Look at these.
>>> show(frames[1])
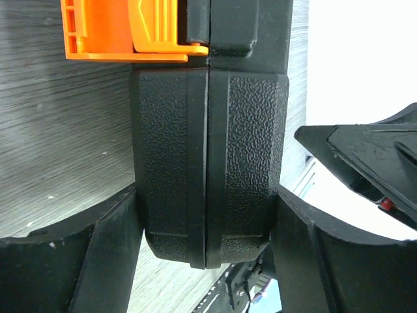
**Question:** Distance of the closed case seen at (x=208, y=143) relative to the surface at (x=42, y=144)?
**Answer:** roughly 108 mm

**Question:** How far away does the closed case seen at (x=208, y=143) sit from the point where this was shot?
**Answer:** roughly 106 mm

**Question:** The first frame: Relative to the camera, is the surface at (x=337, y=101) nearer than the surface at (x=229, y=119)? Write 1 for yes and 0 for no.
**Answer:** 0

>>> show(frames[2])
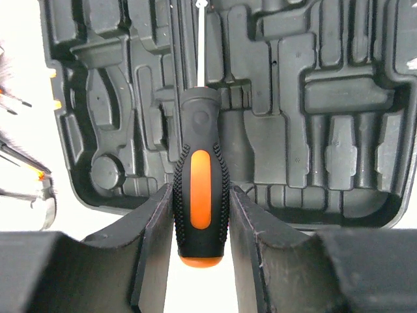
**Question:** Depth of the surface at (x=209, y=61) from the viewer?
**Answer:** roughly 197 mm

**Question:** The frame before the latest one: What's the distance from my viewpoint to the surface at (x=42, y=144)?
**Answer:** roughly 150 mm

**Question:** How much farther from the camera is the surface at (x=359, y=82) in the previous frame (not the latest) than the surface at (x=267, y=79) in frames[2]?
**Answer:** 322 mm

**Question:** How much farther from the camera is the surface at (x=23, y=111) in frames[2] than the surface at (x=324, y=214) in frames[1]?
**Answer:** 229 mm

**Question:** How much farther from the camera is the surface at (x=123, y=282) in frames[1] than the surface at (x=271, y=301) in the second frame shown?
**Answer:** 44 mm

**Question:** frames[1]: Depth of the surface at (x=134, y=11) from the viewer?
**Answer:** roughly 91 mm

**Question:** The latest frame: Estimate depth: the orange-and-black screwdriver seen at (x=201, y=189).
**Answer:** roughly 127 mm

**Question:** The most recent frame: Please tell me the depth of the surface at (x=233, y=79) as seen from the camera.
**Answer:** roughly 195 mm

